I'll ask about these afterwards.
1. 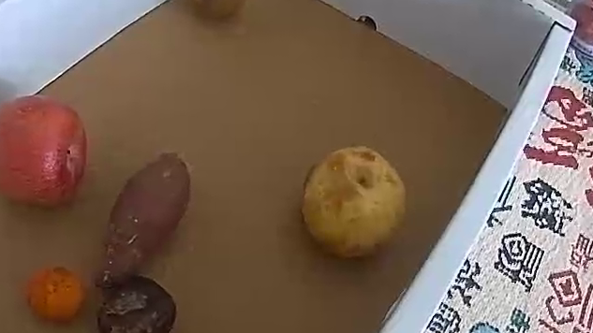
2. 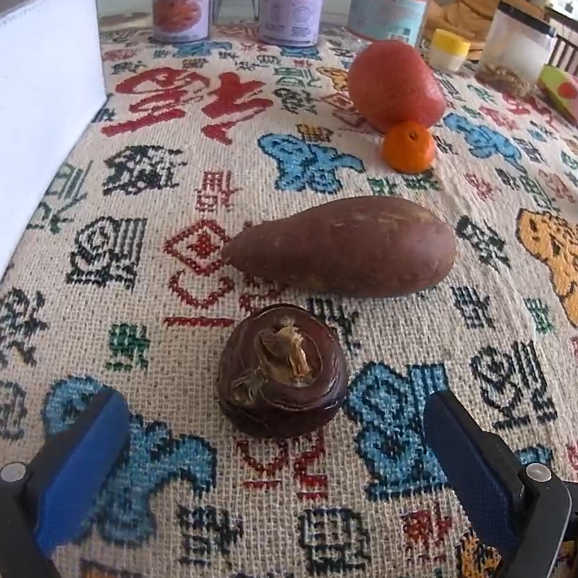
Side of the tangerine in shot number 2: right.
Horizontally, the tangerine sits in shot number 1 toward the left.
